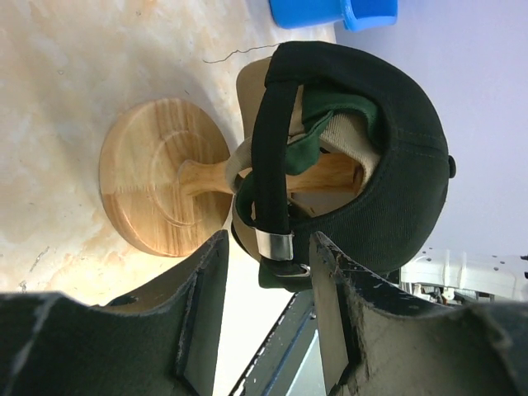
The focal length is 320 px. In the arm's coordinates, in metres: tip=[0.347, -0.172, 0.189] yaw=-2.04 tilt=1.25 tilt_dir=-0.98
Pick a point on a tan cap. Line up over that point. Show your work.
Tan cap: at (346, 136)
Going straight down, the gripper lands at: (85, 236)
Gap right in the picture ≈ 0.040 m
Gap up in the picture ≈ 0.055 m
Picture right, in the arm's axes = (cos(yaw), sin(yaw)) = (cos(-2.04), sin(-2.04)) = (-0.452, -0.892)
Picture up, in the arm's axes = (-sin(yaw), cos(yaw)) = (0.892, -0.452)
Move = gap right * picture right + gap up * picture up = 0.040 * (-0.452, -0.892) + 0.055 * (0.892, -0.452) = (0.031, -0.061) m
New position = tip + move = (0.347, -0.172) + (0.031, -0.061) = (0.378, -0.233) m
Length of the move = sqrt(0.031^2 + (-0.061)^2) = 0.068 m
Already lined up (within 0.02 m)? 0.068 >= 0.02, so no
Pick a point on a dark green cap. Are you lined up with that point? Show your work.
Dark green cap: at (330, 109)
Going straight down, the gripper lands at: (85, 236)
Gap right in the picture ≈ 0.029 m
Gap up in the picture ≈ 0.067 m
Picture right, in the arm's axes = (cos(yaw), sin(yaw)) = (cos(-2.04), sin(-2.04)) = (-0.452, -0.892)
Picture up, in the arm's axes = (-sin(yaw), cos(yaw)) = (0.892, -0.452)
Move = gap right * picture right + gap up * picture up = 0.029 * (-0.452, -0.892) + 0.067 * (0.892, -0.452) = (0.047, -0.056) m
New position = tip + move = (0.347, -0.172) + (0.047, -0.056) = (0.394, -0.228) m
Length of the move = sqrt(0.047^2 + (-0.056)^2) = 0.073 m
Lined up (within 0.02 m)? 0.073 >= 0.02, so no
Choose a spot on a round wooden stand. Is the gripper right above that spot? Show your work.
Round wooden stand: at (153, 186)
Going straight down, the gripper lands at: (85, 236)
Gap right in the picture ≈ 0.043 m
Gap up in the picture ≈ 0.043 m
Picture right, in the arm's axes = (cos(yaw), sin(yaw)) = (cos(-2.04), sin(-2.04)) = (-0.452, -0.892)
Picture up, in the arm's axes = (-sin(yaw), cos(yaw)) = (0.892, -0.452)
Move = gap right * picture right + gap up * picture up = 0.043 * (-0.452, -0.892) + 0.043 * (0.892, -0.452) = (0.019, -0.058) m
New position = tip + move = (0.347, -0.172) + (0.019, -0.058) = (0.366, -0.230) m
Length of the move = sqrt(0.019^2 + (-0.058)^2) = 0.061 m
Lined up (within 0.02 m)? 0.061 >= 0.02, so no
